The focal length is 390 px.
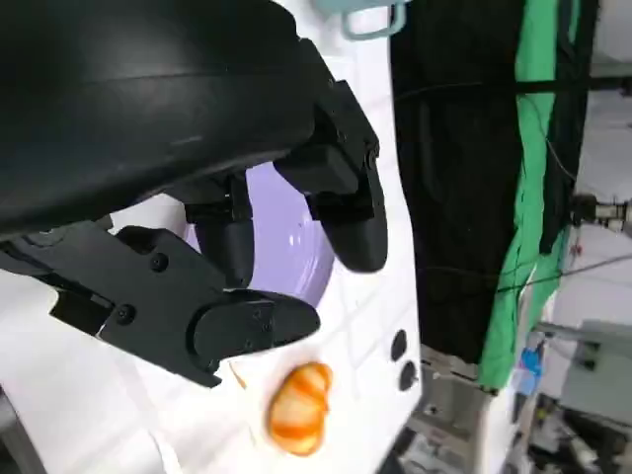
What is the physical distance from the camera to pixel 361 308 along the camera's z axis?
1.625 ft

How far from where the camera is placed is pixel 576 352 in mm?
891

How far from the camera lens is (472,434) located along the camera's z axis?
2.528 ft

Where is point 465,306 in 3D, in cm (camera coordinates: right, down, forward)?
(28.5, 13.5, 76.7)

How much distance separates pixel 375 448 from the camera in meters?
0.551

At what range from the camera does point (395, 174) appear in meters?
0.542

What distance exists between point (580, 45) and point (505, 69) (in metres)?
0.365

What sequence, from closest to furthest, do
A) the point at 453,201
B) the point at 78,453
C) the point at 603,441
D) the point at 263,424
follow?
the point at 78,453 < the point at 263,424 < the point at 453,201 < the point at 603,441

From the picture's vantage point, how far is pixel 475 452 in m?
0.759

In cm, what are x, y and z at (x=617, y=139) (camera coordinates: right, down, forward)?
(82.0, -27.5, 106.3)

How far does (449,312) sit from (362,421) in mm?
352

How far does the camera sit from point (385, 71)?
0.501 m

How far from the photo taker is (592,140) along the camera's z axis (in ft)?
3.608

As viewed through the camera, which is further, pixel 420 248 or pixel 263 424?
pixel 420 248

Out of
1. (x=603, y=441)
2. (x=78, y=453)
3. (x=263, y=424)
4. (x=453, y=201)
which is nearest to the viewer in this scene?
(x=78, y=453)

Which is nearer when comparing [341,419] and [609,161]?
[341,419]

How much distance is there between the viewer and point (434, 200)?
763mm

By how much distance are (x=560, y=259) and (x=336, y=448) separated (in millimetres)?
819

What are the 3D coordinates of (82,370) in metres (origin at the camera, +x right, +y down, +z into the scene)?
(-0.157, 0.087, 0.252)

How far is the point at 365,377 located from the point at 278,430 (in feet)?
0.588

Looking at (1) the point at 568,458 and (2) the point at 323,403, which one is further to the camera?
(1) the point at 568,458

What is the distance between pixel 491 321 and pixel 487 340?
0.038 metres

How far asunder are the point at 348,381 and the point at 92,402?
30.0cm
